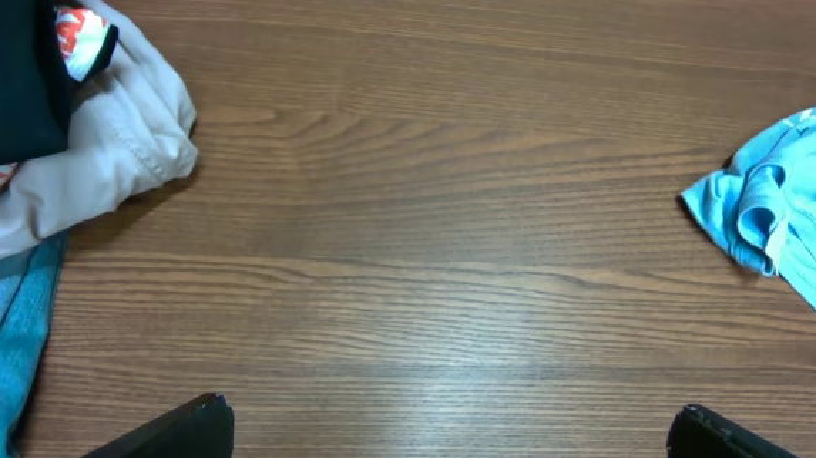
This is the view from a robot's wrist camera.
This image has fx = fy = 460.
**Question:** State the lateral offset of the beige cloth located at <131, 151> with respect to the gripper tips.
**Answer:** Something like 18.8 cm to the left.

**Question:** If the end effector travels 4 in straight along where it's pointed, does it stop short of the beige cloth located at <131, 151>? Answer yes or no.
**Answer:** yes

